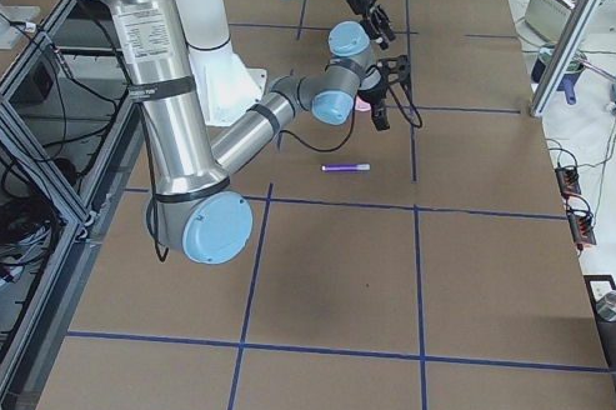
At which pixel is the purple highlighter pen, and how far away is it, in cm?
(354, 168), 131.4 cm
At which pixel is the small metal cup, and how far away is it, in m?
(614, 306), 1.095 m
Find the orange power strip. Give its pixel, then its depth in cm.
(569, 180), 137.5 cm
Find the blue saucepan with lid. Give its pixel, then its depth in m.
(577, 63), 1.629 m
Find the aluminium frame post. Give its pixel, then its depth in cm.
(590, 9), 113.3 cm
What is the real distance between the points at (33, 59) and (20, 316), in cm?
99.7
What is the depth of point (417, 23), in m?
1.739
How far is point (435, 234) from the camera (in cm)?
119.3
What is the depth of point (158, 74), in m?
0.625
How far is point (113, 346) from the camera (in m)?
1.024
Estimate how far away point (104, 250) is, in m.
1.159
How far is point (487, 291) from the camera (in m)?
1.100
